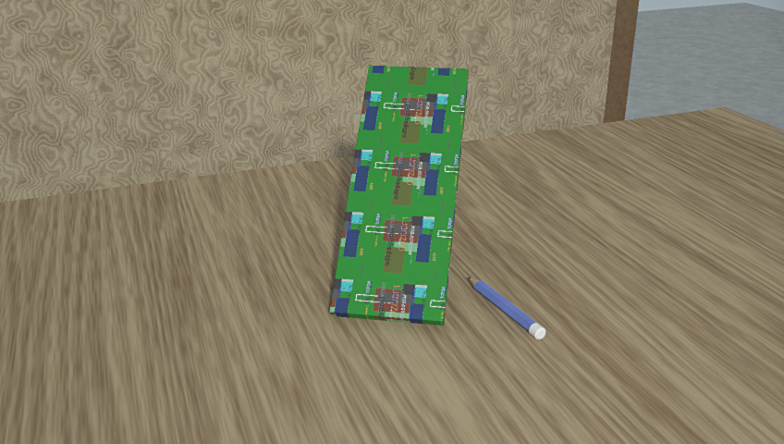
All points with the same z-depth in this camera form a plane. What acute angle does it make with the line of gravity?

25 deg

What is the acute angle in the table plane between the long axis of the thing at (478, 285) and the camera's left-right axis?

62 deg

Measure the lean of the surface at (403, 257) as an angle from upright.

49 deg

